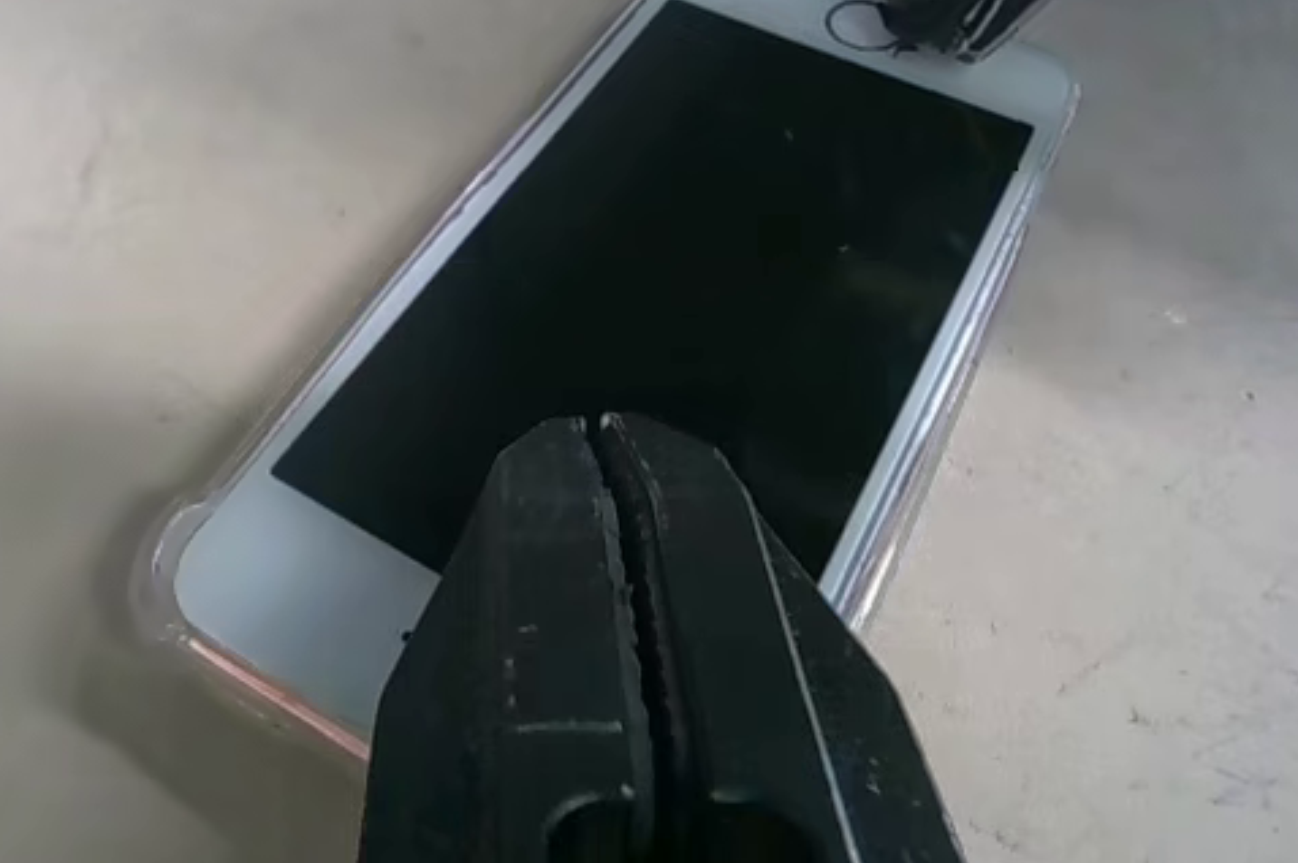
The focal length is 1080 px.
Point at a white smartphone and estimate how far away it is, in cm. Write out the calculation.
Location: (748, 237)
Opposite edges: (454, 206), (881, 584)
Apparent size = √((881 - 454)² + (584 - 206)²) = 570 px
Physical size ≈ 6.5 cm
Depth = focal length · physical size / apparent size = 1080 · 6.5 / 570 = 12.3 cm
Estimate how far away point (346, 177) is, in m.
0.132
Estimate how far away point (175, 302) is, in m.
0.119
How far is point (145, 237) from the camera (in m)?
0.124
